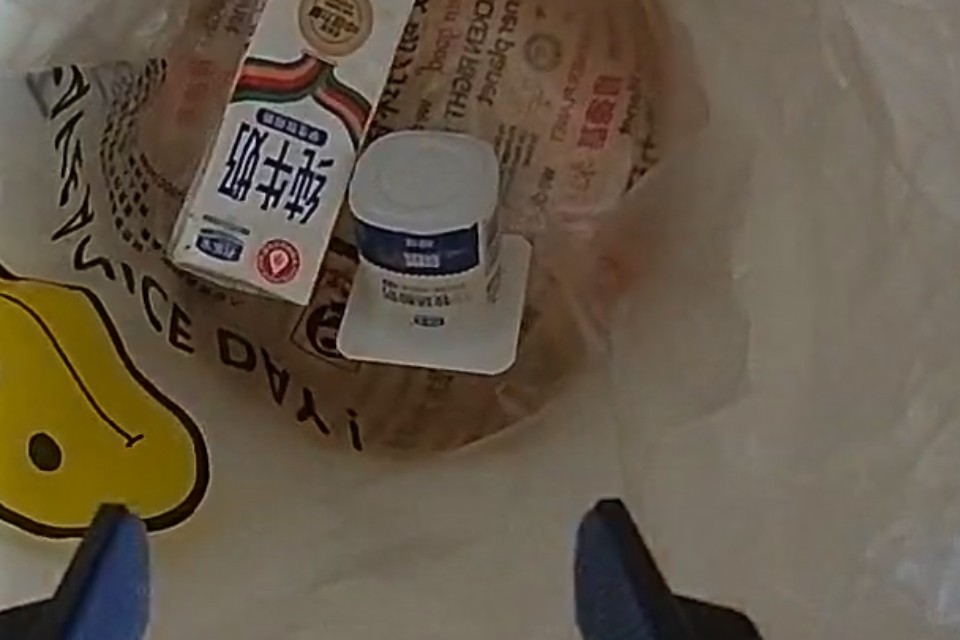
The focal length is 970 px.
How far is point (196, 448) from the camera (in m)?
0.282
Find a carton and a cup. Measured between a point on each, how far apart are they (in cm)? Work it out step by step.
Carton: pixel (286, 147), depth ~ 33.7 cm
Cup: pixel (425, 247), depth ~ 32.2 cm
Difference across the image ~ 5.9 cm
Depth difference = 33.7 - 32.2 = 1.5 cm
Distance = sqrt(difference across the image**2 + depth difference**2) = sqrt(5.9**2 + 1.5**2) = 6.1 cm
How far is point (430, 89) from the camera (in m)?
0.356
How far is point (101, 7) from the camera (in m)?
0.262
